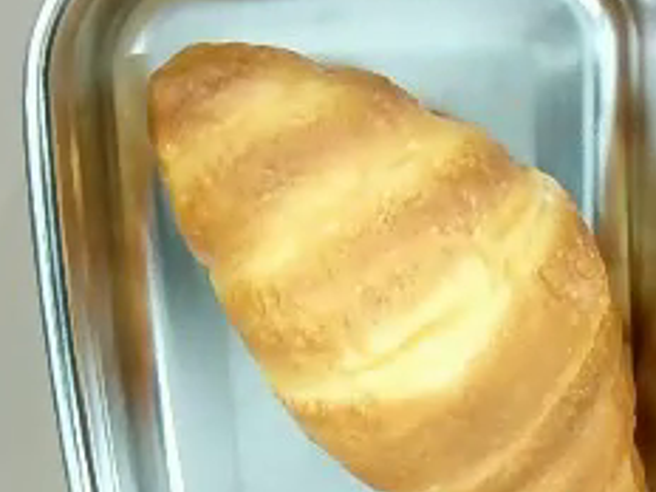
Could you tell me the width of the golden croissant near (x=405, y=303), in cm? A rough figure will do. Best guess: 6 cm.
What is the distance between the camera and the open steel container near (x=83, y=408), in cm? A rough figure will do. It's about 17 cm away.
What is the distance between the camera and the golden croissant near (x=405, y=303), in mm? 177 mm, roughly.
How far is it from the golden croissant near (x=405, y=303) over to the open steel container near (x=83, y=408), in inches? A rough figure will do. They're about 2 in apart.
